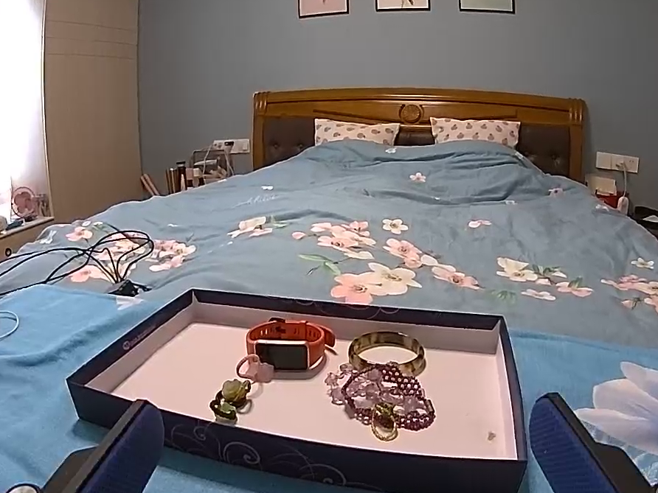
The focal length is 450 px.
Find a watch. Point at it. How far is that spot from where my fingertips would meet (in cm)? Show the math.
Where the fingertips would meet: at (347, 402), depth: about 12.9 cm
Watch: at (286, 344), depth: about 34.3 cm
Forward = object depth - fingertip depth = 34.3 - 12.9 = 21.4 cm
Right of the fingertips: about -4.5 cm
Down from the fingertips: about 1.5 cm
Distance = sqrt(forward^2 + right^2 + down^2) = sqrt(21.4^2 + (-4.5)^2 + 1.5^2) = 21.9 cm
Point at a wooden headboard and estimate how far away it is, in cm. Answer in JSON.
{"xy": [282, 124], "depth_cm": 240.8}
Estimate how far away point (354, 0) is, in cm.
215.5
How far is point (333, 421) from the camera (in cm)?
29.1
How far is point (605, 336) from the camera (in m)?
0.554
